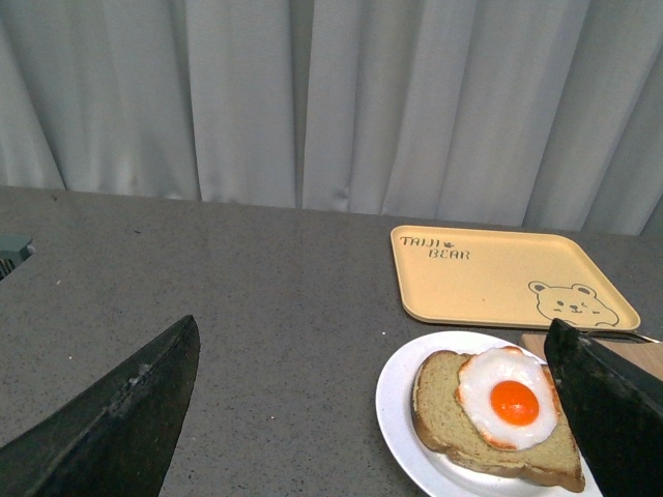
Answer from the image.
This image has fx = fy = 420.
am i right that the surface at <178, 314> is further from camera than the surface at <485, 37>
(Y/N)
N

am i right that the surface at <263, 48> is further from camera than the surface at <145, 427>
(Y/N)
Y

am i right that the surface at <376, 437> is further from camera than the surface at <258, 149>
(Y/N)
N

What distance separates the surface at <574, 402> from the camera? (Unit: centimetres)
8.7 centimetres

Please determine how far apart the surface at <178, 314> and the surface at <145, 427> are. (Unit: centimetres)
45.9 centimetres

How much is the distance from the surface at <263, 48> to the surface at <258, 149>? (Unit: centimetres)
16.0 centimetres

